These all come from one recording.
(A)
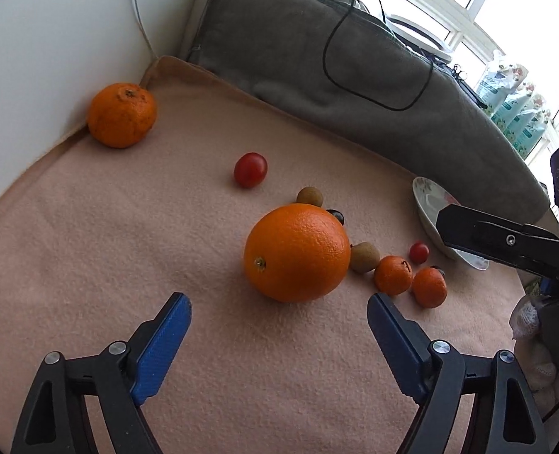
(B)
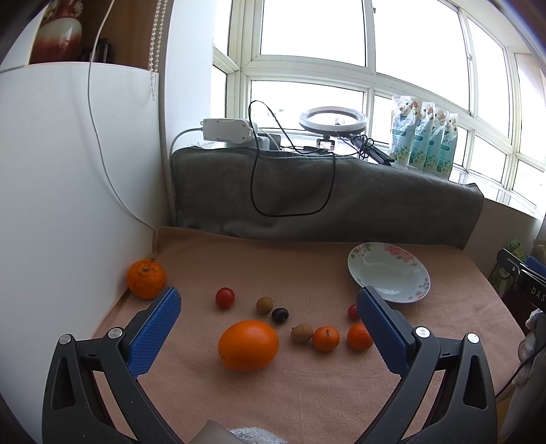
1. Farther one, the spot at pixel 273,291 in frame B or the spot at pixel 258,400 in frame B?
the spot at pixel 273,291 in frame B
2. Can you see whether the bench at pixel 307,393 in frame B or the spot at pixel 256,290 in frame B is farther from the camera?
the spot at pixel 256,290 in frame B
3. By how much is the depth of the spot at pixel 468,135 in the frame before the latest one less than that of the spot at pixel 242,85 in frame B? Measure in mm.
614 mm
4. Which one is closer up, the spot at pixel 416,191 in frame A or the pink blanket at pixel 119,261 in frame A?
the pink blanket at pixel 119,261 in frame A
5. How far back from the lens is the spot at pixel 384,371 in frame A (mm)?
156 mm
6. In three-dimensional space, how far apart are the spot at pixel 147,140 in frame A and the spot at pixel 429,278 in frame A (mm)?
309 mm
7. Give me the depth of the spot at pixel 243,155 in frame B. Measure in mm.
396 mm
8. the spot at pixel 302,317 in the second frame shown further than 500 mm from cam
nope
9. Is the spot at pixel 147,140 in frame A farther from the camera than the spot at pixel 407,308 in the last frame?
nope
